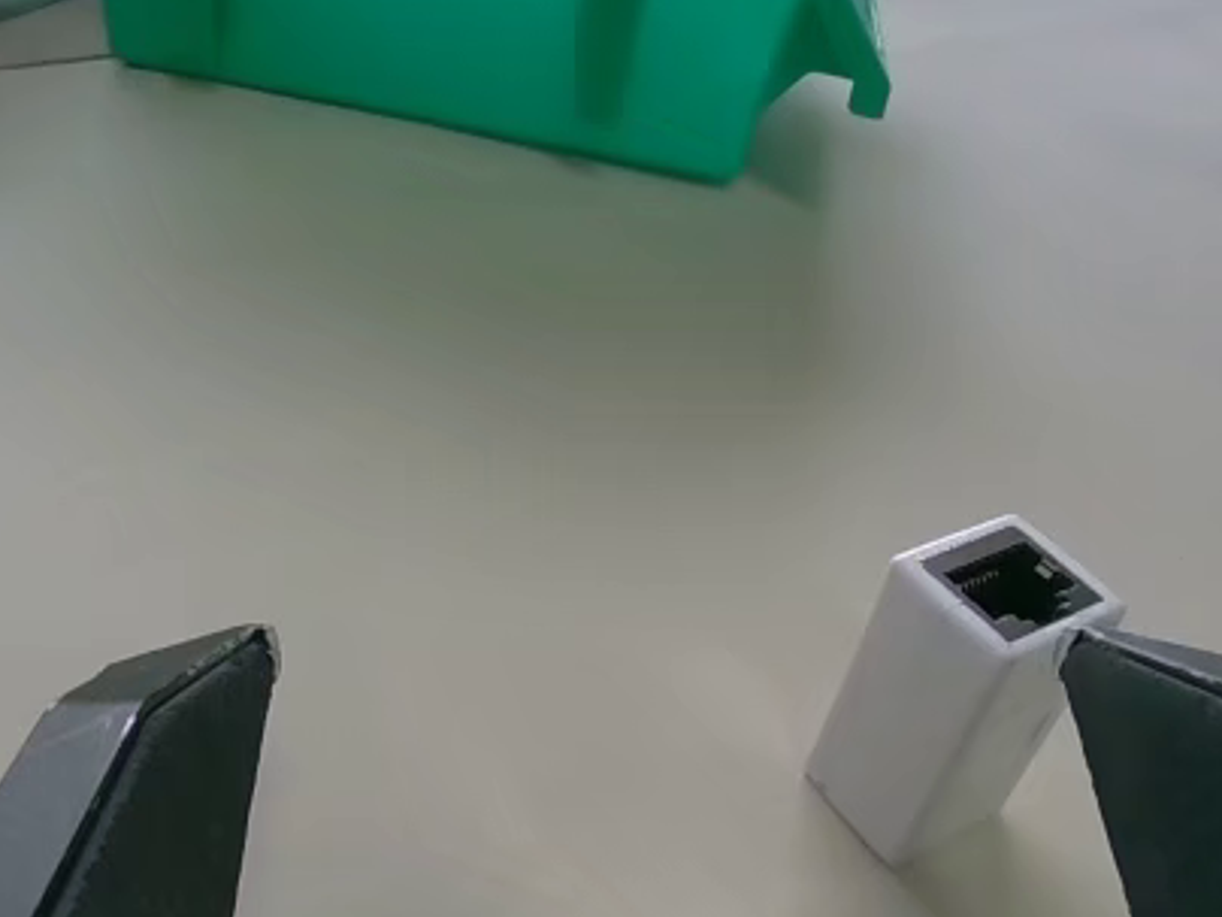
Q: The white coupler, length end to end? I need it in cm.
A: 4.0cm
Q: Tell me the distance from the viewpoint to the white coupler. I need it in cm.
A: 12.0cm
